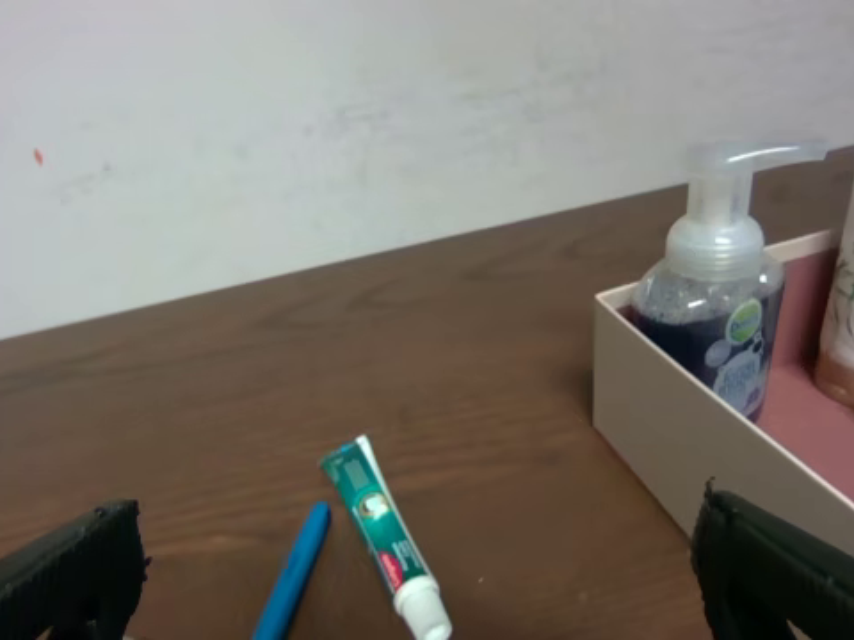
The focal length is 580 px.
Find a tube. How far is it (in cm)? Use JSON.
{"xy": [349, 464], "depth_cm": 33.9}
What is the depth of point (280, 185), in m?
0.575
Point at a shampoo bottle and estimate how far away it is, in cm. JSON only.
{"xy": [708, 294], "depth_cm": 26.6}
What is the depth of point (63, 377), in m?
0.509
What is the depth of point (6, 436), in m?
0.444
